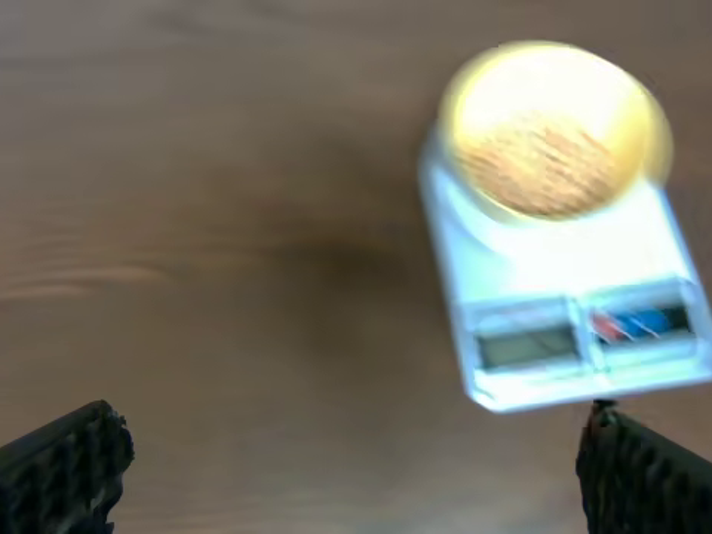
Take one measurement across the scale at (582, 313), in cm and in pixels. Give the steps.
Physical size ≈ 15.8 cm
Edge pixels: (443, 285), (679, 234)
Apparent size = √((679 - 443)² + (285 - 234)²) = 241 px
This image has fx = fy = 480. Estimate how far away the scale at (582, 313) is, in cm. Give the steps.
Distance = focal length · physical size / apparent size = 480 · 15.8 / 241 = 31.5 cm
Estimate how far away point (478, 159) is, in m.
0.300
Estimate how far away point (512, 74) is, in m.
0.299
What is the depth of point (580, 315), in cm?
30.0
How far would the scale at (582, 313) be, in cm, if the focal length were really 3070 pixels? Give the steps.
Distance = focal length · physical size / apparent size = 3070 · 15.8 / 241 = 201.3 cm
